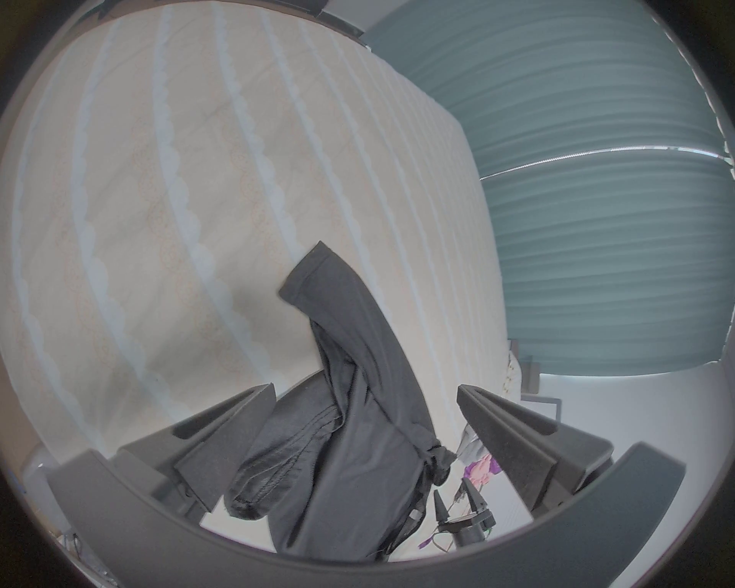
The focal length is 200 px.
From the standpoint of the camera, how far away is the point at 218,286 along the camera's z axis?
0.127 metres

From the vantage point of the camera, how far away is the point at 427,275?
340 mm

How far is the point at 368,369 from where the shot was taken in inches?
7.94

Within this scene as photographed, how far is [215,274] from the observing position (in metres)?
0.125

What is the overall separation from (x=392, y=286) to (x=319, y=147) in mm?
194

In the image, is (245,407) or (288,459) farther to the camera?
(288,459)

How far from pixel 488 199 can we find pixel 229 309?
154.1 cm

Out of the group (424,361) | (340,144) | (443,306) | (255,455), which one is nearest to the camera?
(255,455)

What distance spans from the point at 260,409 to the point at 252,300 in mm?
93

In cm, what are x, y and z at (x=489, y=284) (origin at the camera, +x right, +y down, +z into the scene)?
(50.8, -3.9, 74.1)

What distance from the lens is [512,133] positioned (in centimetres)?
84.1

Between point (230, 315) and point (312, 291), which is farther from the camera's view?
point (312, 291)

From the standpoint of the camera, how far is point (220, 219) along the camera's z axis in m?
0.126

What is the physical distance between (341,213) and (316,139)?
94 mm

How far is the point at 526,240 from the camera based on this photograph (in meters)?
1.103

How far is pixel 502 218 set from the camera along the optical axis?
1152 millimetres

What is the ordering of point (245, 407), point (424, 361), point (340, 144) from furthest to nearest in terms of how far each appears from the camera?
point (424, 361)
point (340, 144)
point (245, 407)

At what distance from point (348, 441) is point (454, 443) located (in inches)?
18.41

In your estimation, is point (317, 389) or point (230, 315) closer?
point (230, 315)

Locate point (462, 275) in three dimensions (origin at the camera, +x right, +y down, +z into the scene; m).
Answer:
(0.244, -0.048, 0.476)

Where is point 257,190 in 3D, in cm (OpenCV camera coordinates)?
(-9.4, -9.0, 14.6)

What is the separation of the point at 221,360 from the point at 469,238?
25.45 inches

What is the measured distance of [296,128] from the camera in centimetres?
17.0
